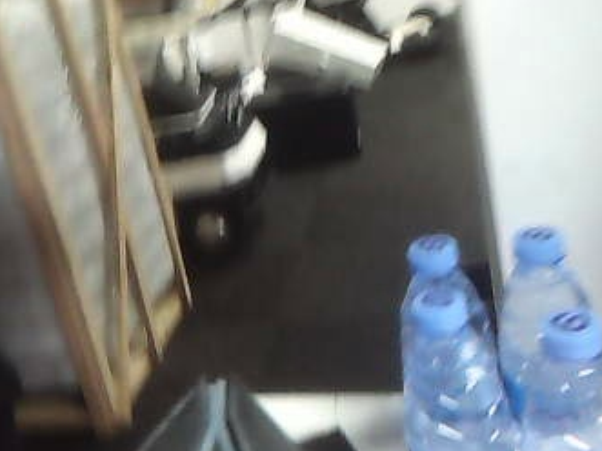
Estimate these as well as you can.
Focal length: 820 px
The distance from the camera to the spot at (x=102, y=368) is 197.6 cm.
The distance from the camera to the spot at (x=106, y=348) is 201.5 cm.
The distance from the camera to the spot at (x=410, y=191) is 304.6 cm.
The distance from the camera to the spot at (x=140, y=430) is 199.5 cm.
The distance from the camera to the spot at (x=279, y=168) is 346.6 cm.
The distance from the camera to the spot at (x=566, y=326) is 48.4 cm.
